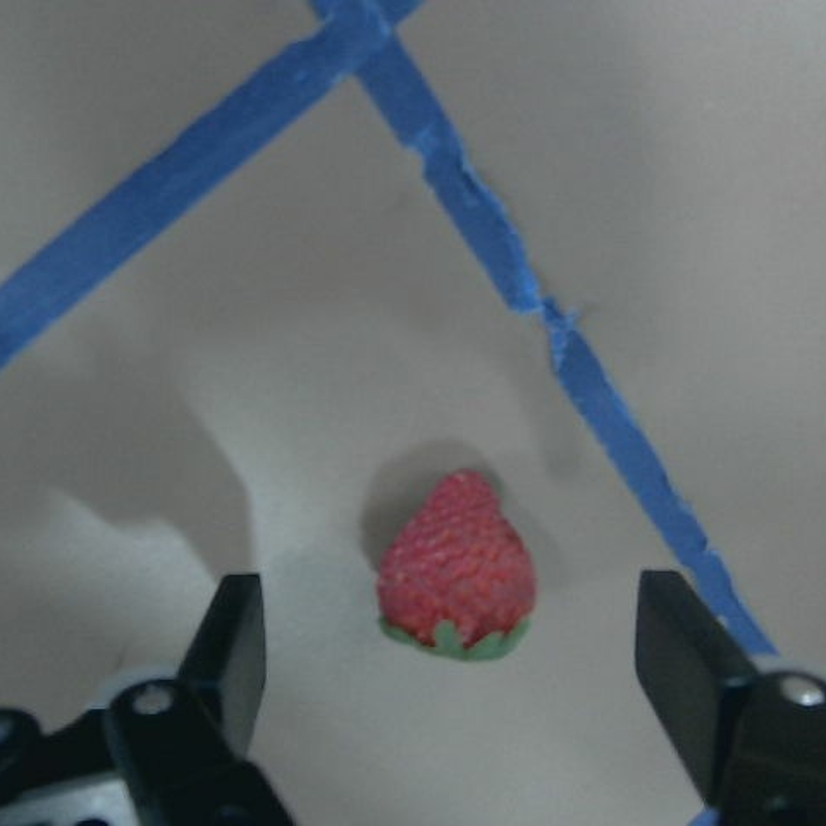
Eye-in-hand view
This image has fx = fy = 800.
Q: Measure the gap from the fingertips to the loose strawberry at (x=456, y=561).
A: 15 mm.
